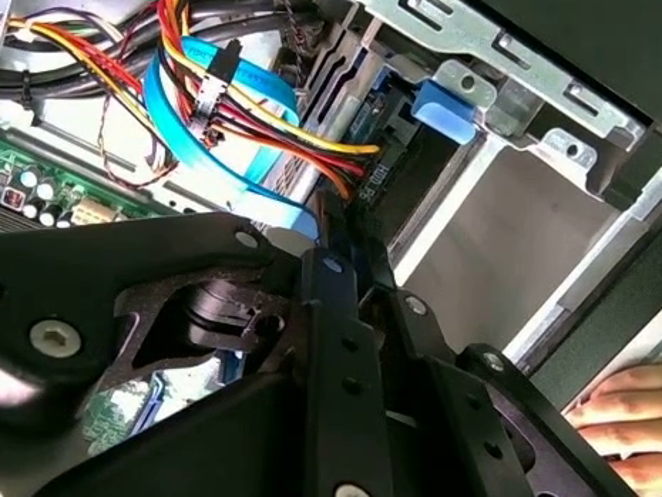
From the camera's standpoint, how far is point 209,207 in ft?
1.019

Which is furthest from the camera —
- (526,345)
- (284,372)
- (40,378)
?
(526,345)

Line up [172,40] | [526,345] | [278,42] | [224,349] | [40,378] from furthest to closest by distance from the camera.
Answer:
[278,42], [526,345], [172,40], [224,349], [40,378]

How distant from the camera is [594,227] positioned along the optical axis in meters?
0.185

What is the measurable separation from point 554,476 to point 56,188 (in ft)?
0.890

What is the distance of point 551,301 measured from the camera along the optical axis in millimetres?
168

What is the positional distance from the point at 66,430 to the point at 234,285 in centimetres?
4.4

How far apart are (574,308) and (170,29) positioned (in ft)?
0.445

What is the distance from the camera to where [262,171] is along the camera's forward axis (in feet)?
0.769

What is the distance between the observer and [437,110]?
0.475ft

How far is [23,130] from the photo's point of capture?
285 millimetres

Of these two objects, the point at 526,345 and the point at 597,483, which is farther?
the point at 526,345

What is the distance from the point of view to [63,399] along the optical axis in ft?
0.215

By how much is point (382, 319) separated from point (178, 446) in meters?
0.063

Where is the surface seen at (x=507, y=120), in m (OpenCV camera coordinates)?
(0.048, -0.035, 0.156)

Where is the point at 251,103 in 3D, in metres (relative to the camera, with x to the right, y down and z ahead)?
(-0.020, -0.037, 0.144)

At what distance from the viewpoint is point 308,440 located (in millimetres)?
70

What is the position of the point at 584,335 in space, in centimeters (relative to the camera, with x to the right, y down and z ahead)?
(7.4, 2.5, 16.6)

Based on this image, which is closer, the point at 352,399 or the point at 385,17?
the point at 352,399

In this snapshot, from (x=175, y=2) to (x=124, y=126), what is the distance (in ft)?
0.505

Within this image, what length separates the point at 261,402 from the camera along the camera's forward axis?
8.2cm

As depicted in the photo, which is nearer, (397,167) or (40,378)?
(40,378)

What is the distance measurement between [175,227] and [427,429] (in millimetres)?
57
